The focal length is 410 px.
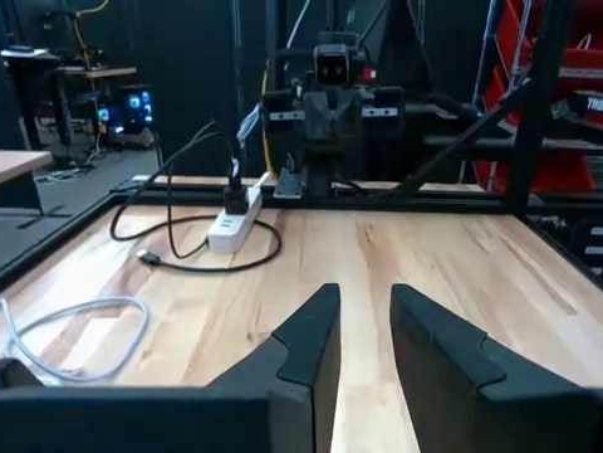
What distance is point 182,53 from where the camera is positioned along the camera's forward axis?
244.6 centimetres

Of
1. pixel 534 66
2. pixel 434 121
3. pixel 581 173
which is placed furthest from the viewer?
pixel 581 173

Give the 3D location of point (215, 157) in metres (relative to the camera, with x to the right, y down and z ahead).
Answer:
(-0.532, -0.428, 2.590)

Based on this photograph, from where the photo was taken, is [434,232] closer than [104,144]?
Yes

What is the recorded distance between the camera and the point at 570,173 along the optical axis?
6.746 feet

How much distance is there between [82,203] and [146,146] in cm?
172.7

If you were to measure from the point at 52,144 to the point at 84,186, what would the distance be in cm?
104.8

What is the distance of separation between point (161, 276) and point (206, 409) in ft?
1.69

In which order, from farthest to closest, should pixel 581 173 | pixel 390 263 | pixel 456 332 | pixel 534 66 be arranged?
pixel 581 173 → pixel 534 66 → pixel 390 263 → pixel 456 332

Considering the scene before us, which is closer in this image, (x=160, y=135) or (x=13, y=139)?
(x=160, y=135)

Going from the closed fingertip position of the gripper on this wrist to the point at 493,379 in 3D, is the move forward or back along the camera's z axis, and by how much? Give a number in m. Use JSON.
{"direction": "back", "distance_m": 0.051}

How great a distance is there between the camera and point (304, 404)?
4.9cm

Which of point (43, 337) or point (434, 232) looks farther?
point (434, 232)

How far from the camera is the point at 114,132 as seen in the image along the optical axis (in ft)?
15.12

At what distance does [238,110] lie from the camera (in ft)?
8.41

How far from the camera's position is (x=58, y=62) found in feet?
12.06

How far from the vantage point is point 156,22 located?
239.2cm

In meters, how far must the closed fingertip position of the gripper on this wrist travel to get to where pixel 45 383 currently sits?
0.36

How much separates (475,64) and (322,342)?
2.68m

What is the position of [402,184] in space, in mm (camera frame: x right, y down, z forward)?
(183, -76, 724)

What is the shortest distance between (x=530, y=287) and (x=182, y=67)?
7.987 ft

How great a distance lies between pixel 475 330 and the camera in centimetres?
7.4

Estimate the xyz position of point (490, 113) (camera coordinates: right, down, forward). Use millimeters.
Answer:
(318, -189, 662)

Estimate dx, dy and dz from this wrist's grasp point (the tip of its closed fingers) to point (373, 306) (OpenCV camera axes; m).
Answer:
(0.066, 0.071, 0.352)

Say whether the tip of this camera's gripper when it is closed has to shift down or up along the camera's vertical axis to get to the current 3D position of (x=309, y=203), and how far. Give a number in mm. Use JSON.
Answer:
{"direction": "up", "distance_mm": 62}

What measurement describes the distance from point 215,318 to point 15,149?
3091 millimetres

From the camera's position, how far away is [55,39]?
3.66 m
